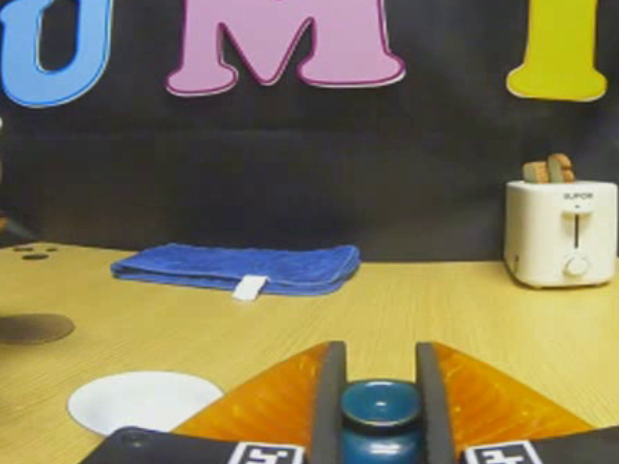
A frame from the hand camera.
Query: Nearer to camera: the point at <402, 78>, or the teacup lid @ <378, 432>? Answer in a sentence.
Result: Out of the point at <402, 78> and the teacup lid @ <378, 432>, closest to the camera is the teacup lid @ <378, 432>.
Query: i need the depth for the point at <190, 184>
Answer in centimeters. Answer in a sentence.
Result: Looking through the camera, the point at <190, 184> is about 64.7 centimeters away.
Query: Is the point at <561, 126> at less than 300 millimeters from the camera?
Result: Nope.
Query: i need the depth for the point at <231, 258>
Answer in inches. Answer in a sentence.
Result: The point at <231, 258> lies at roughly 24.5 inches from the camera.
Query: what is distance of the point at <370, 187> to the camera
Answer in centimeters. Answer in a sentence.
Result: From the viewpoint of this photo, the point at <370, 187> is 60.5 centimeters away.
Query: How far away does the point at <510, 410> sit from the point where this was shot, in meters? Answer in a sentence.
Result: Measured from the camera, the point at <510, 410> is 0.088 meters away.
